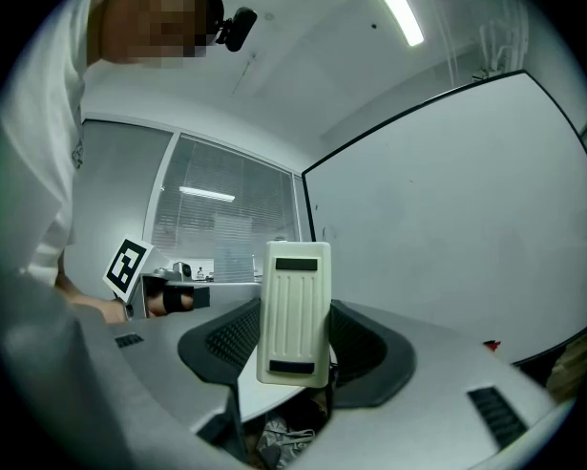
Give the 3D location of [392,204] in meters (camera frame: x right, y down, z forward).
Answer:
(0.315, -0.095, 0.398)

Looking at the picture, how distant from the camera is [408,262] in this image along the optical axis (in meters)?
0.35

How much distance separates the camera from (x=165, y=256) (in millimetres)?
739

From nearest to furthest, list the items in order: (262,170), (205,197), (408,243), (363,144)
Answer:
(408,243) < (363,144) < (205,197) < (262,170)

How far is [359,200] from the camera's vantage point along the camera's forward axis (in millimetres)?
484

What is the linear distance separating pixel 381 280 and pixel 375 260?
0.220 ft

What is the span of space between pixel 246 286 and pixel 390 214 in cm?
45.7

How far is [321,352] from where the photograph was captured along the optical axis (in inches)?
3.26

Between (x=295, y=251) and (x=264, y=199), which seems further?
(x=264, y=199)

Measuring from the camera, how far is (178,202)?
849 millimetres

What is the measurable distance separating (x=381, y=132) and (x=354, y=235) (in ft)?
1.34

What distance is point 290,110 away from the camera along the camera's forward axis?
2.00 metres

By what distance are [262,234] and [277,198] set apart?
0.45 m

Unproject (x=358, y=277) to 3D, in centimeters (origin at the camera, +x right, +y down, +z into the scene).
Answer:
(22.4, 14.8, 46.4)

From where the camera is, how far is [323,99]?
6.007ft

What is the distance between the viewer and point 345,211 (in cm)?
52.4

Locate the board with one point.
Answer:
(450, 218)

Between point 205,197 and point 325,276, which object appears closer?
point 325,276

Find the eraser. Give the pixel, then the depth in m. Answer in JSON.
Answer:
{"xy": [294, 310], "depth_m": 0.096}
